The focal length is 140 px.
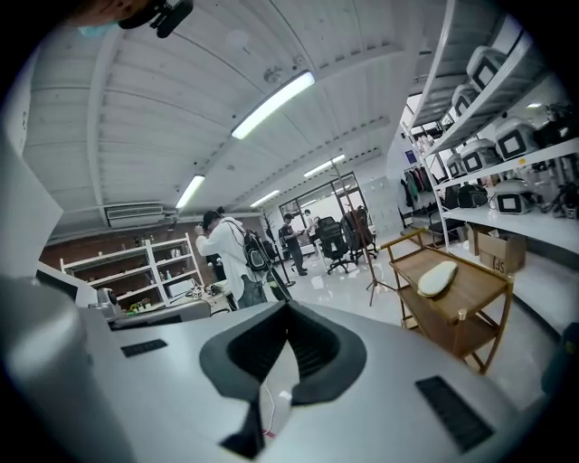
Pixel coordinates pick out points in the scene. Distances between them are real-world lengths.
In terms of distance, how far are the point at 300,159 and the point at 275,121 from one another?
151.2 centimetres

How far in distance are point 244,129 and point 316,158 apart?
2.141 metres

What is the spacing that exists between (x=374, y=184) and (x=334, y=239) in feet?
9.220

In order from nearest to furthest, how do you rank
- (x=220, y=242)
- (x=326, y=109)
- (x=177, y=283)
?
(x=220, y=242) → (x=326, y=109) → (x=177, y=283)

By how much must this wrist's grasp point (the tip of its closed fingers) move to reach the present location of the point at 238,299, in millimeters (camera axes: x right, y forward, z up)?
(-428, 992, -515)

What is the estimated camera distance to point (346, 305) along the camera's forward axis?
1.514 m

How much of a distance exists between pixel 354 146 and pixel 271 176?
98.39 inches

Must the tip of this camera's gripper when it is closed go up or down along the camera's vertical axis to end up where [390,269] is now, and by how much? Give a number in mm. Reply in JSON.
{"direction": "down", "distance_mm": 491}

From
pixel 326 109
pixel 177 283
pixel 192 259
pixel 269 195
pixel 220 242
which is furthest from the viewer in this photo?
pixel 269 195

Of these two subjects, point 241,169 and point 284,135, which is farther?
point 241,169

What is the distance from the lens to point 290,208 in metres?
4.378

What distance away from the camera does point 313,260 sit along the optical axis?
424.4 cm

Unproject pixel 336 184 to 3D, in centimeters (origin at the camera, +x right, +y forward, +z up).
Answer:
(159.2, 416.0, 163.3)

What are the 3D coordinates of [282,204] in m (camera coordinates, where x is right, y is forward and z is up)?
(-0.177, 4.510, 1.015)

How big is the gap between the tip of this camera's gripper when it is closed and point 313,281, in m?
2.777

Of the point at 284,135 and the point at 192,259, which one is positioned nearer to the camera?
the point at 284,135

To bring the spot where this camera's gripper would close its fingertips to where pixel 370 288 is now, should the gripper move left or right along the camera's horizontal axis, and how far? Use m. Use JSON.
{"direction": "right", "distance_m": 1.128}

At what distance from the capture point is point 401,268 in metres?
0.649

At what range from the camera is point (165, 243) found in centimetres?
251.2

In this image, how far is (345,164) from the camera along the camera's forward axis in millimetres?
4199

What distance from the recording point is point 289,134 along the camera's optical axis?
2220 millimetres

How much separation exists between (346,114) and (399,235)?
10.760 ft

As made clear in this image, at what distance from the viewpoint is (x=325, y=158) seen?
355.7cm

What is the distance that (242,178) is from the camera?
321.7 cm

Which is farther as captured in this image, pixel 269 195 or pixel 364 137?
pixel 269 195

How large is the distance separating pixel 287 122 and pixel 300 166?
140.9cm

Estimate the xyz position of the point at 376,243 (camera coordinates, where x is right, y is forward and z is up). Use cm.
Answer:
(240.8, 333.1, -23.3)
